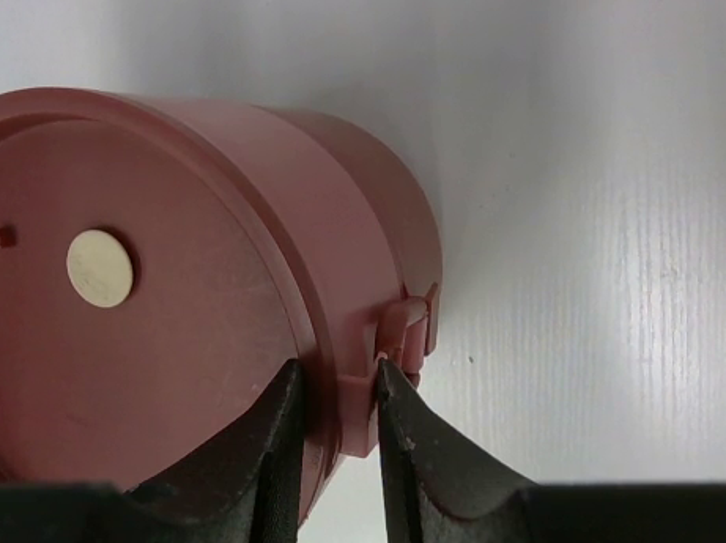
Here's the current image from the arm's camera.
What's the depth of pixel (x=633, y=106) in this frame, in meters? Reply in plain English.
Pixel (x=633, y=106) lies at roughly 0.256m from the camera.
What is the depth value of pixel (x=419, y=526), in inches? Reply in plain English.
The camera sees pixel (x=419, y=526) at a depth of 3.2in.
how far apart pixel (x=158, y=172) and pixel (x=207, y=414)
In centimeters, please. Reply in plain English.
The vector from pixel (x=158, y=172) to pixel (x=207, y=414) has a length of 6.5cm.
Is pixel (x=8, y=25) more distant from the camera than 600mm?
No.
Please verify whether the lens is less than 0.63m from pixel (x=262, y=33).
Yes.
